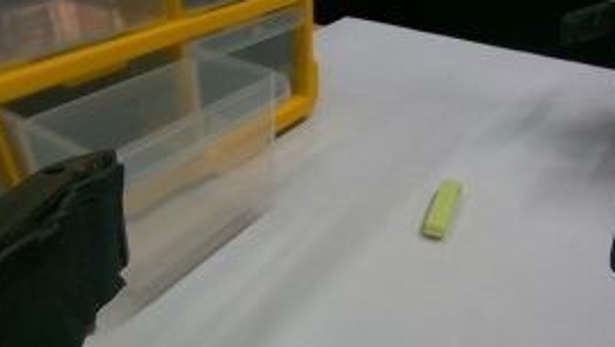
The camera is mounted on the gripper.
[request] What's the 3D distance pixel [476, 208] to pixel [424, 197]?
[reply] 3.7cm
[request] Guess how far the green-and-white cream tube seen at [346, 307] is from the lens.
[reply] I can't find the green-and-white cream tube in this picture.
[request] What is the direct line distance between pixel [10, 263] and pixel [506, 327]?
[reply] 25.4cm
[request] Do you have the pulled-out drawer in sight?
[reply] yes
